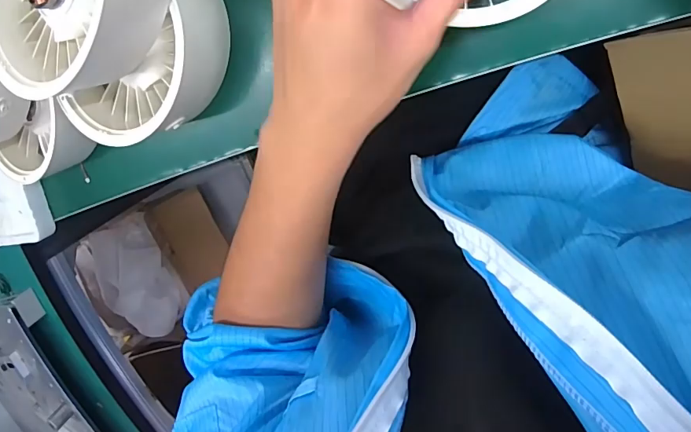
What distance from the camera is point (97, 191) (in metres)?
0.435

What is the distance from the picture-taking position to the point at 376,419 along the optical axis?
0.756 feet

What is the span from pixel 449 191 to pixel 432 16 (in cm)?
13.5

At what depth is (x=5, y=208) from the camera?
0.463 metres

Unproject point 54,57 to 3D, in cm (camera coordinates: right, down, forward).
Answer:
(-20.0, -9.9, 27.1)

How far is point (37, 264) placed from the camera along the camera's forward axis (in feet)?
1.726

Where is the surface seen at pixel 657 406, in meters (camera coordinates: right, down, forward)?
(0.120, 0.080, 0.151)

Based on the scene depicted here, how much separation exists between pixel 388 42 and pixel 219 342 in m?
0.244

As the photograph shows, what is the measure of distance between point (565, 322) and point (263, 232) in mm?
184

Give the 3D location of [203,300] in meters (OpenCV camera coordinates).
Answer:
(-0.124, 0.075, 0.404)

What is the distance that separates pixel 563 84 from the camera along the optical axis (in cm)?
40.1

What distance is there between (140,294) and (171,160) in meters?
0.695

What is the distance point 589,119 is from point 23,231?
60.7cm

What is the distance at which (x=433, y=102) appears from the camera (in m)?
0.472

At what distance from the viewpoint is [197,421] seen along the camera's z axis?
327 millimetres

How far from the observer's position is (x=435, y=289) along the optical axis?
12.32 inches

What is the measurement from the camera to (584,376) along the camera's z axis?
0.562 ft
